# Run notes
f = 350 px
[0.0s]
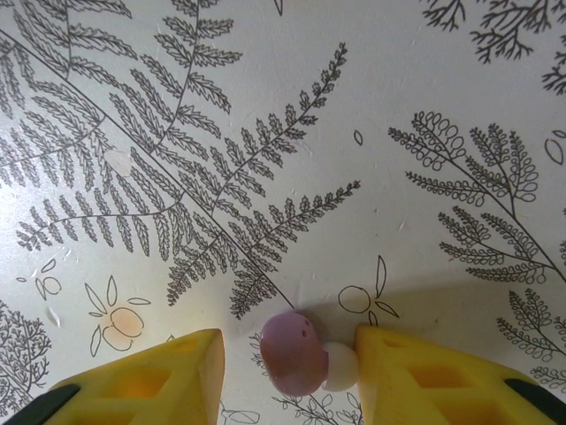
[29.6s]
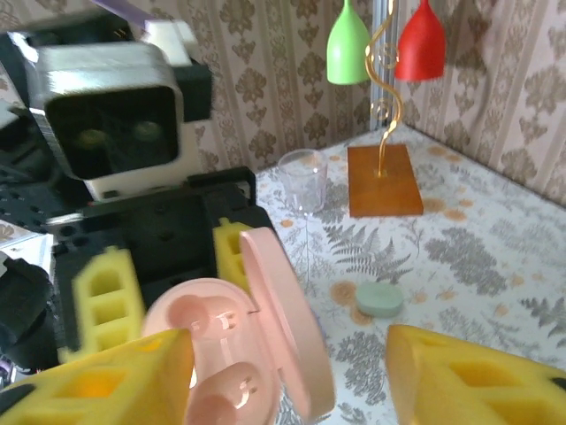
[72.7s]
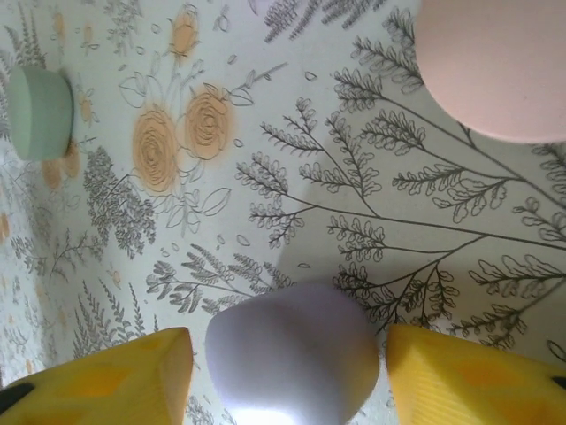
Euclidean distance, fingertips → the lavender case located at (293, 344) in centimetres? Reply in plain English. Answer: Around 0.6 cm, I'd say.
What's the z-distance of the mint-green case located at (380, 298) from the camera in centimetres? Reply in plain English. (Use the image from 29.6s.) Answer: That's 43.2 cm.
